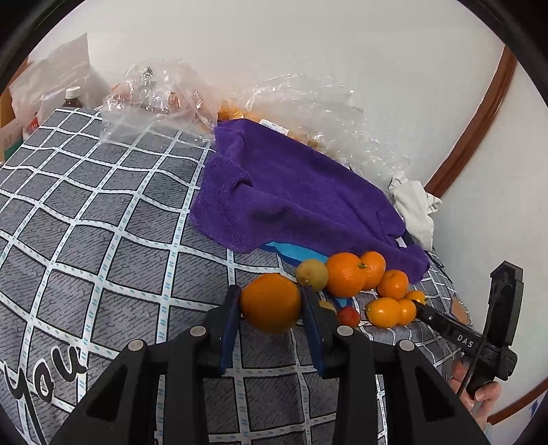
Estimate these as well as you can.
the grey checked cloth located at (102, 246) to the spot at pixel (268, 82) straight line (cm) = 40.9
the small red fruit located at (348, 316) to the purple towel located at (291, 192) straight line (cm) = 16.8
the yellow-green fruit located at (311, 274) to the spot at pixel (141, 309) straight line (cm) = 12.3
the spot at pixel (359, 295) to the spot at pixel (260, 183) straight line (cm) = 16.5
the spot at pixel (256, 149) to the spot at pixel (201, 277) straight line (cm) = 22.2
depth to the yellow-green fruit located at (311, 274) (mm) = 162
